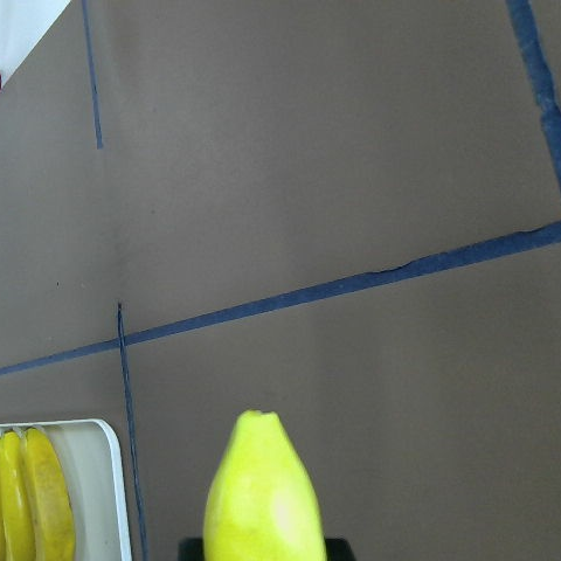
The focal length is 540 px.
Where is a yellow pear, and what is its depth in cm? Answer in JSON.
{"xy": [262, 517], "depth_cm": 12.8}
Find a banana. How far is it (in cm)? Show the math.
Position in the image: (52, 513)
Endpoints: (30, 497), (67, 492)
Span in the image = sqrt((67 - 30)^2 + (497 - 492)^2) = 37 px
True span: about 4.0 cm
Depth = focal length * true span / span in the image = 540 * 4.0 / 37 = 58.4 cm
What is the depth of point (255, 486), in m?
0.134
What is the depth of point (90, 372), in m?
0.582
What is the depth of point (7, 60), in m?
1.010
